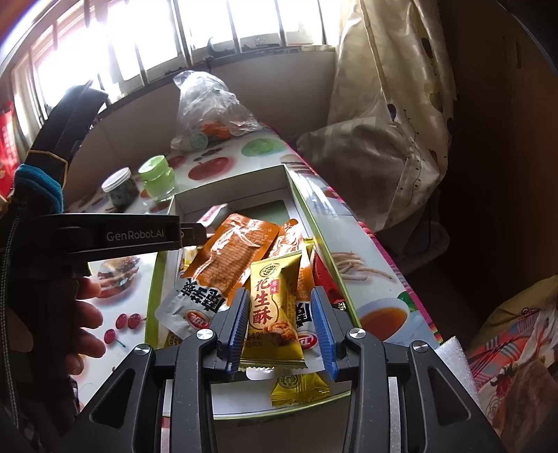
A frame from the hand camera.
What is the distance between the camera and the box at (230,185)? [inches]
10.0 inches

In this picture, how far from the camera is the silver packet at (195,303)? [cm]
14.6 centimetres

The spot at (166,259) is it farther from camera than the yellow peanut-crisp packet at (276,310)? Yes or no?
Yes

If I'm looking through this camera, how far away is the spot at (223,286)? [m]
0.154 metres

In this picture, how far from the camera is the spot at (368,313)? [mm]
147 millimetres

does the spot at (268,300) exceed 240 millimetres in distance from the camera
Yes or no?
No

